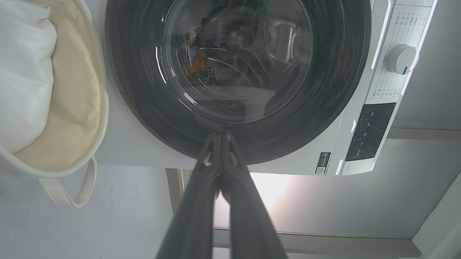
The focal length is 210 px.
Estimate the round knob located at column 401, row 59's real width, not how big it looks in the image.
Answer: About 0.042 m across.
